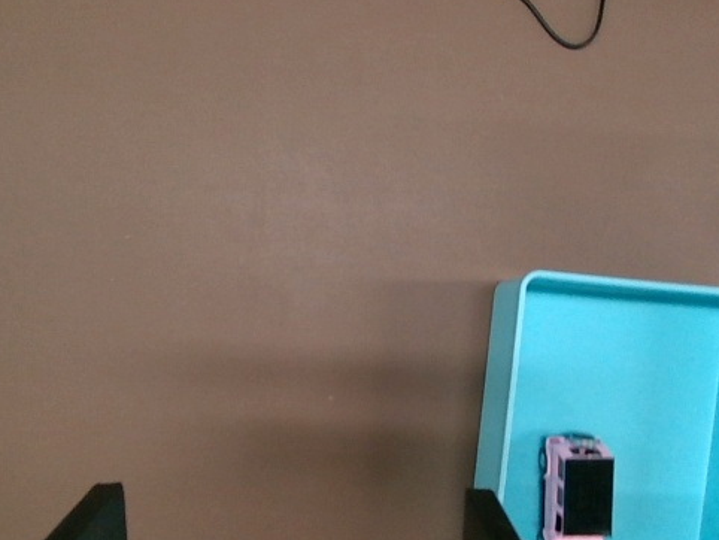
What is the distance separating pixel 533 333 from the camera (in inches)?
21.45

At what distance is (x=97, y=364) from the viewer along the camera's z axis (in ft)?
1.716

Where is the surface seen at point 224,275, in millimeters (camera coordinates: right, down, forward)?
(-125, 5, 531)

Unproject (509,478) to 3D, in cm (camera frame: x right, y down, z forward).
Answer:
(14.1, 19.7, 54.2)

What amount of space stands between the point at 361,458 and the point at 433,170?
27.7cm

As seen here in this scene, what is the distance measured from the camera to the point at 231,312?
53.1cm

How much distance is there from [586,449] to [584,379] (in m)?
0.069

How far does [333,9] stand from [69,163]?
28.3cm

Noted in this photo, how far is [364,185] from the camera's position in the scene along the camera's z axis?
540 millimetres

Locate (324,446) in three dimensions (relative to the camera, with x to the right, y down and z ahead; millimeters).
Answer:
(-33, 166, 533)

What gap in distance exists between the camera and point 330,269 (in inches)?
21.13

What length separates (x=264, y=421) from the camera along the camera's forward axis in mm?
530

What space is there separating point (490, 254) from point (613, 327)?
0.448 feet

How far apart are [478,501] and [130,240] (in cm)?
46.6

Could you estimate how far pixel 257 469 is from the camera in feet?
1.735

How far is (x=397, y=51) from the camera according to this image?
0.544 m

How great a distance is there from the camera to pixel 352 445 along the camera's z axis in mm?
534

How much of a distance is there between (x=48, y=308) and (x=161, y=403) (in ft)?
0.451
